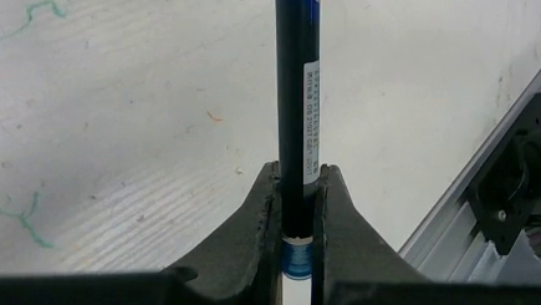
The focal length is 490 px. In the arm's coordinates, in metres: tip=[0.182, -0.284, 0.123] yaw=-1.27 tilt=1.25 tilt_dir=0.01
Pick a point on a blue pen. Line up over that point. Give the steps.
Blue pen: at (296, 39)
Going straight down, the gripper lands at: (159, 195)
Error right in the picture ≈ -0.037 m (measured parallel to the ground, though from here the point appears right of the landing spot)
Error up in the picture ≈ 0.021 m
Picture right, in the arm's axes = (cos(yaw), sin(yaw)) = (cos(-1.27), sin(-1.27)) = (0.296, -0.955)
Picture up, in the arm's axes = (-sin(yaw), cos(yaw)) = (0.955, 0.296)
Move = error right × picture right + error up × picture up = -0.037 × (0.296, -0.955) + 0.021 × (0.955, 0.296) = (0.009, 0.042) m
Goal = tip + move = (0.182, -0.284) + (0.009, 0.042) = (0.191, -0.242) m
Length of the move = √(0.009² + 0.042²) = 0.043 m
Lined up before the move (within 0.02 m)? 0.043 ≥ 0.02, so no
